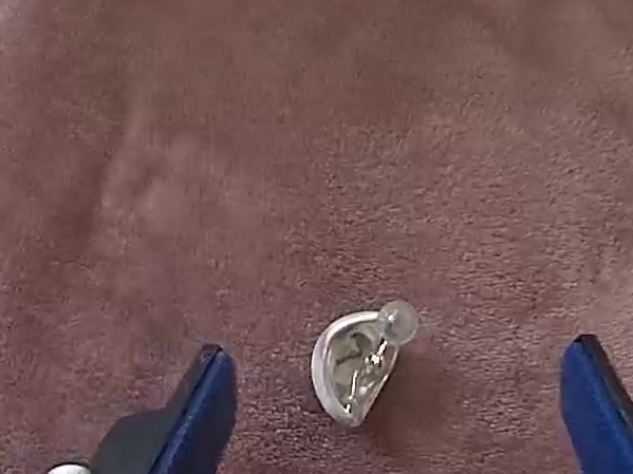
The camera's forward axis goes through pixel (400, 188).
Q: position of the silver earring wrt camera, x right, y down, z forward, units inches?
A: -0.4, 1.5, 5.4
